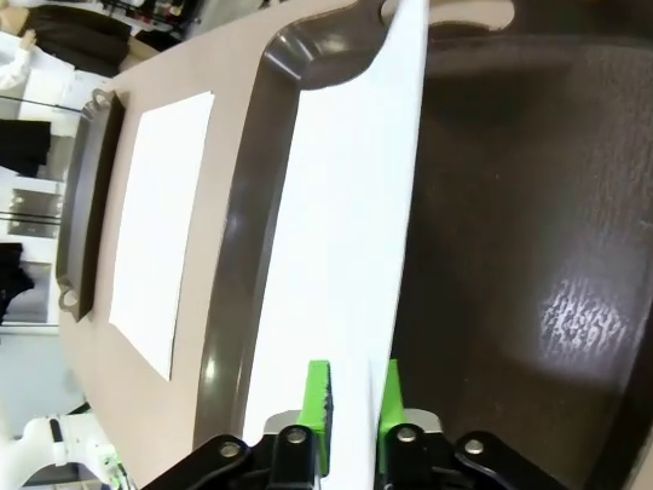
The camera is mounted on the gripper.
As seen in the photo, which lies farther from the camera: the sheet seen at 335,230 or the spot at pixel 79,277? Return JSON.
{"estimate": "spot at pixel 79,277"}

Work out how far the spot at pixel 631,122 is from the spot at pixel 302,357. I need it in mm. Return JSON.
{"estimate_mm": 227}

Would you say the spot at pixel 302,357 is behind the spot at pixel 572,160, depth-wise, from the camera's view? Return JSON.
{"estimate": true}

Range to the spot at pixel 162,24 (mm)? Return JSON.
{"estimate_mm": 2712}

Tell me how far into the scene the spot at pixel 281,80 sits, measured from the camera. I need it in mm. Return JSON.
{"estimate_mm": 299}

